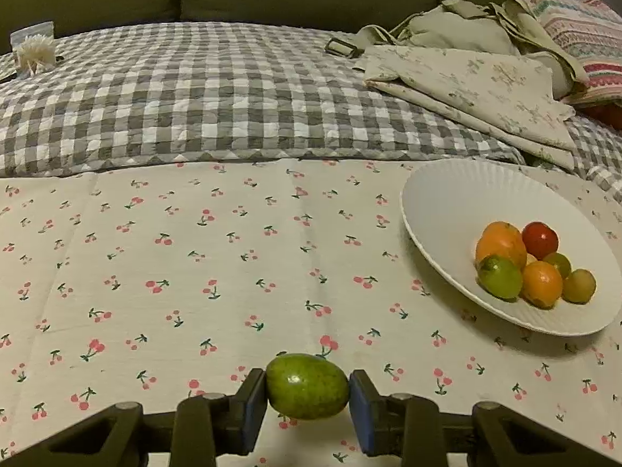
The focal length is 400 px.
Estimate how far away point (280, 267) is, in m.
0.288
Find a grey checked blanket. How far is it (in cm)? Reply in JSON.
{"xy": [179, 91], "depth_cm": 37.2}
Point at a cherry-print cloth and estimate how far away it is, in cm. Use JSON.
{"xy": [54, 300], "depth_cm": 25.0}
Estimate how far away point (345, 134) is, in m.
0.392
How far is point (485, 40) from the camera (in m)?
0.559
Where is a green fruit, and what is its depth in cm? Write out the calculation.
Position in the image: (306, 387)
Edge pixels: (307, 354), (307, 419)
Span in pixels = 419 - 354 = 65 px
True span ≈ 2.4 cm
Depth = focal length × true span / span in pixels = 400 × 2.4 / 65 = 14.8 cm
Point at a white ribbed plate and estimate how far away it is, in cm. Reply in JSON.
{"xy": [448, 199], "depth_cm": 33.7}
